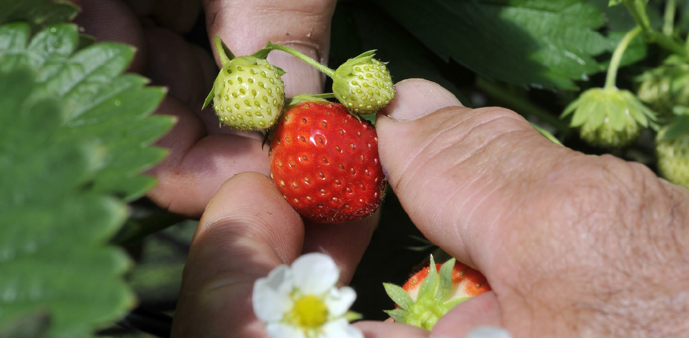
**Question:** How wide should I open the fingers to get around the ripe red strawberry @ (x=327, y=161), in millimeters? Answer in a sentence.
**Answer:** It's about 26 millimeters across.

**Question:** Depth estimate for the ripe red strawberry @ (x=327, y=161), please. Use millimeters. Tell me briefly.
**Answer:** Maybe 188 millimeters.

